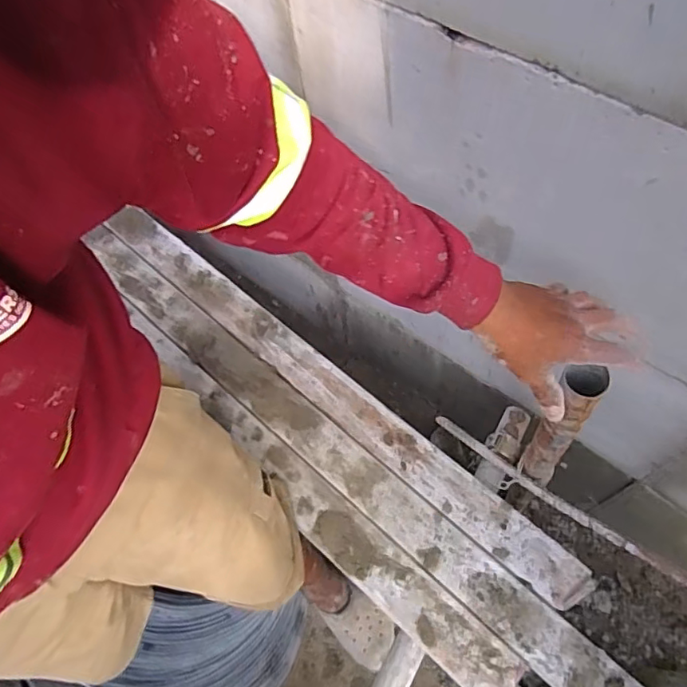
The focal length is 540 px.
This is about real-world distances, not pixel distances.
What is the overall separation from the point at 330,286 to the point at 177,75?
1019 millimetres

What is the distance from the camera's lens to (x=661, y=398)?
748 millimetres

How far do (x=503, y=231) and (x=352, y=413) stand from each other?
409mm

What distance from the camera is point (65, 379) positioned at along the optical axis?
0.853ft

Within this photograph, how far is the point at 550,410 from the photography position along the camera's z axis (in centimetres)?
51.3

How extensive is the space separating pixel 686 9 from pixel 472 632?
77.5 cm

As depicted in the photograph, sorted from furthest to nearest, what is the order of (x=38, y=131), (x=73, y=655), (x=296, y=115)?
(x=73, y=655), (x=296, y=115), (x=38, y=131)

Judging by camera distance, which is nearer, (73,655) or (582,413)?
(582,413)

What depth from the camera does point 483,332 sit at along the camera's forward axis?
1.515ft

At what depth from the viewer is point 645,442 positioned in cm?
86.0

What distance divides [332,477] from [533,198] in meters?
0.530

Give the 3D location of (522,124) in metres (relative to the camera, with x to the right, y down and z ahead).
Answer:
(0.203, -0.247, 0.575)

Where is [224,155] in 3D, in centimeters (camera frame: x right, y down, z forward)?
(-6.9, -11.2, 32.0)

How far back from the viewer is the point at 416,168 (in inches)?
29.09

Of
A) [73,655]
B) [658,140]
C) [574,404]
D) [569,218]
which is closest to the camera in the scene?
[658,140]

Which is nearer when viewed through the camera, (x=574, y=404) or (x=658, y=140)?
(x=658, y=140)

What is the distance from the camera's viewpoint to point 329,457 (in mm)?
904

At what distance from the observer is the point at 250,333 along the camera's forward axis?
3.386ft

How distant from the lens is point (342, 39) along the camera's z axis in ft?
2.202

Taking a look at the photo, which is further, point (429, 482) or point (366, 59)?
point (429, 482)

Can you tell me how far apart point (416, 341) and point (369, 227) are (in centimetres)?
78.6

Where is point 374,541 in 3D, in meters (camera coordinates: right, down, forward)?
(0.051, 0.300, 0.832)

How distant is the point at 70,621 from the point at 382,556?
401 millimetres
